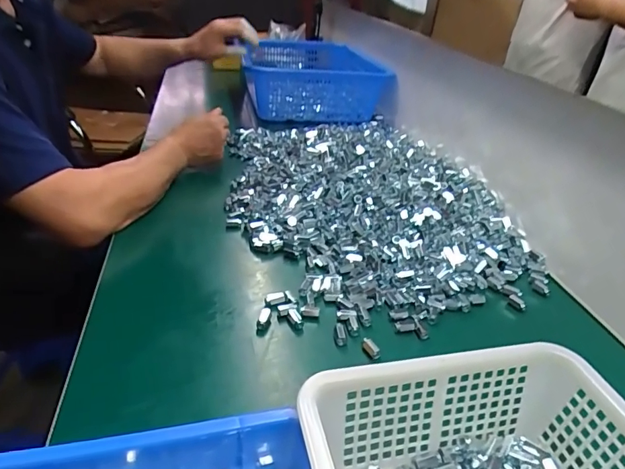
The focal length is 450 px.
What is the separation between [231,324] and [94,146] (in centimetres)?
133.9

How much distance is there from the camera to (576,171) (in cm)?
58.9

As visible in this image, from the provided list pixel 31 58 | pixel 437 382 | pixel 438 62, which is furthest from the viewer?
pixel 438 62

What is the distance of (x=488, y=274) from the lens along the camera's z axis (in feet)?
1.93

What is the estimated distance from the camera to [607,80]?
120.2cm

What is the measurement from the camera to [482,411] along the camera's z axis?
369 mm

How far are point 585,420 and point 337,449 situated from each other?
19.0 centimetres

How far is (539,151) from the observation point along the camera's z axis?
64.3 cm

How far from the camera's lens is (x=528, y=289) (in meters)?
0.58

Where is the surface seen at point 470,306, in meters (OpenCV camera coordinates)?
(0.188, 0.085, 0.539)

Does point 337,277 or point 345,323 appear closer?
point 345,323

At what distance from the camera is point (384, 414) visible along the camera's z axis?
34.3 centimetres

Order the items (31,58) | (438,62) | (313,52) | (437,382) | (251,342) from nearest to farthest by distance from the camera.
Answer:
(437,382)
(251,342)
(31,58)
(438,62)
(313,52)

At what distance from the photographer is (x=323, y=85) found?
3.590 feet

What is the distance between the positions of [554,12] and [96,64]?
1.33m

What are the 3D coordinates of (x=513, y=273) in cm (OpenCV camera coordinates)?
(26.6, 5.2, 60.0)

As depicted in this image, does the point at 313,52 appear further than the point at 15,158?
Yes

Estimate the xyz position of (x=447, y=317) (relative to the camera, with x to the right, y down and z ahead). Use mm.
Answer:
(155, 95, 520)

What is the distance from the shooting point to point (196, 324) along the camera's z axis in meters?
0.48

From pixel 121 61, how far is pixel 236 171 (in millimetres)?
575

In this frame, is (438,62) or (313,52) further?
(313,52)

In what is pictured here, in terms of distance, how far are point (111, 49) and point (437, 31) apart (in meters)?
0.84

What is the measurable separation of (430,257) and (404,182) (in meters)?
0.18
